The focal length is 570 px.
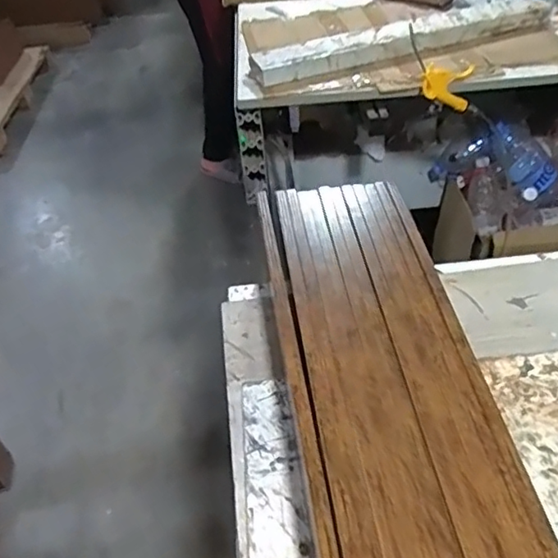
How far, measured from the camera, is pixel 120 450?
5.312 feet

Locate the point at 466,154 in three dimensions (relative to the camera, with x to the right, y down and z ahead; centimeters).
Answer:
(50.8, -33.7, 154.0)

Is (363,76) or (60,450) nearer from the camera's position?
(363,76)

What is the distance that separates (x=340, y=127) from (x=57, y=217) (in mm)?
1569

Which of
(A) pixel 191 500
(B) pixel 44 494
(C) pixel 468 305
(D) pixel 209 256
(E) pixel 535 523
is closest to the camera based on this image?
(E) pixel 535 523

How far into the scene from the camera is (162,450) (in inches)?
62.54

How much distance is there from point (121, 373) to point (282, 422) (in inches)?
54.98

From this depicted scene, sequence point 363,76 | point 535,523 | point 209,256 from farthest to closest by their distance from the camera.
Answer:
point 209,256 → point 363,76 → point 535,523

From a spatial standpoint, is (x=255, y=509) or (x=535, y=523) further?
(x=255, y=509)

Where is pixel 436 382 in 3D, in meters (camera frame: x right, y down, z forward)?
(0.128, 0.084, 0.462)

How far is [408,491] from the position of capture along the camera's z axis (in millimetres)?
397

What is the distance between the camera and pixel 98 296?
2108 mm

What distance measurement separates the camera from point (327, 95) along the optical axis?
3.679ft

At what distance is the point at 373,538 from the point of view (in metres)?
0.375

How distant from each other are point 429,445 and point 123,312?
173.2cm

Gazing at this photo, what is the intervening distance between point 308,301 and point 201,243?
1.667 meters

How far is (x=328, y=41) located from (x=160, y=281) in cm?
119.1

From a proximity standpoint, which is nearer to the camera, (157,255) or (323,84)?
(323,84)

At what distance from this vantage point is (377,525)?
38.1 cm

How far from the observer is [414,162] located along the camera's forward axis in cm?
163.2

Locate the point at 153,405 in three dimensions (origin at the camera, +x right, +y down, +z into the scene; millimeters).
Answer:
(-378, 383, 1716)

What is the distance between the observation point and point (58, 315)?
2086mm

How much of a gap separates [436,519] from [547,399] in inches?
9.10
